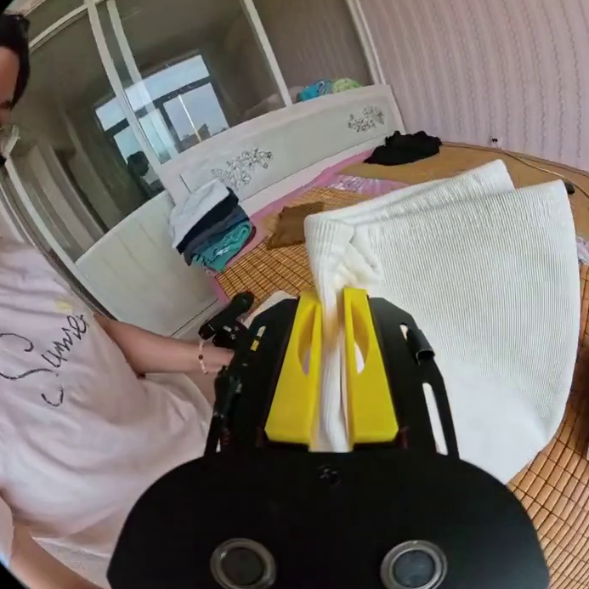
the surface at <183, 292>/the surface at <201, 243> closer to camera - the surface at <201, 243>
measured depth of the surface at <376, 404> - 6 centimeters
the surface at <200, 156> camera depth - 111 centimeters
